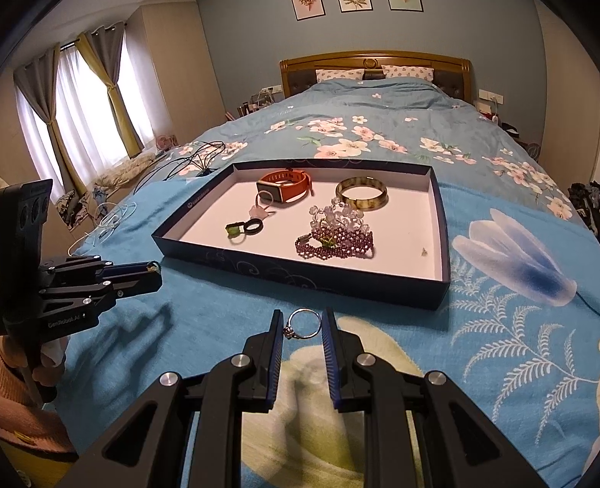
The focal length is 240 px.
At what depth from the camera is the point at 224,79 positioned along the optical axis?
7.475ft

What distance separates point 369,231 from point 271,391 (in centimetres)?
17.8

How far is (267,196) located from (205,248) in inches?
4.76

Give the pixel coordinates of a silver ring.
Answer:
(304,324)

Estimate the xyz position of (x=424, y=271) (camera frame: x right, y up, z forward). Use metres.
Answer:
(0.104, -0.022, 0.176)

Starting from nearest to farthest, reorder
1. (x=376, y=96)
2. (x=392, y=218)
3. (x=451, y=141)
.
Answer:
1. (x=392, y=218)
2. (x=451, y=141)
3. (x=376, y=96)

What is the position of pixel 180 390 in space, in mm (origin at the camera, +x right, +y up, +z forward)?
(-40, -48, 59)

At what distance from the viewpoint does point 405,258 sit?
191 mm

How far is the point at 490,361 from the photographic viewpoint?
105 mm

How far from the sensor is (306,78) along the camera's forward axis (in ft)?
6.13

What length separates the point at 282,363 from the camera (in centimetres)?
14.2

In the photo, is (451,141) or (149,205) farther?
(451,141)

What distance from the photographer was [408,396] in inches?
2.39

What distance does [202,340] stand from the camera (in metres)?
0.16

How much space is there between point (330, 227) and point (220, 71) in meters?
3.06

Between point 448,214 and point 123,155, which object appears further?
point 123,155

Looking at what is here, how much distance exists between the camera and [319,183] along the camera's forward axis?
0.31m

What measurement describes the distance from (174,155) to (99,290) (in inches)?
44.87
